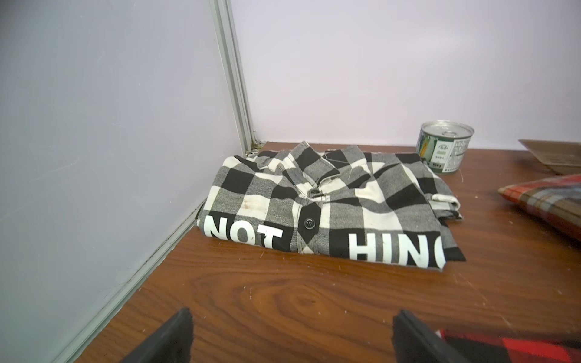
1. Which vertical direction in the frame gets the tin can at (444, 136) over to the black-and-white check shirt at (348, 203)?
down
2. Taking the tin can at (444, 136) as the fixed target, in which direction, right or left, must the black-and-white check shirt at (348, 203) travel within the frame?
right
